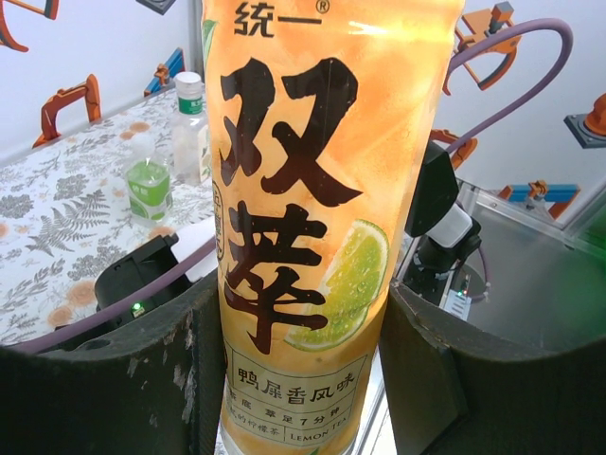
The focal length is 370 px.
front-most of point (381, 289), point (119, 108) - Point (381, 289)
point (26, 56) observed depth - 657 mm
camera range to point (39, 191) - 642 mm
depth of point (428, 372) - 77 mm
